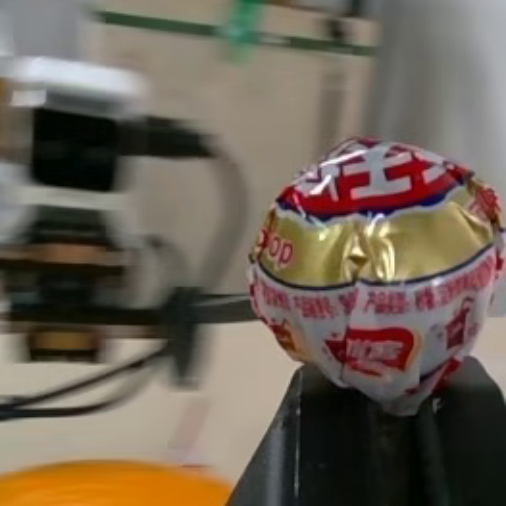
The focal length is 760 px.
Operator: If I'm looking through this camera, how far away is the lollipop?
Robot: 6.8 centimeters.
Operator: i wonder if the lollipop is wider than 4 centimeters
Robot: No.
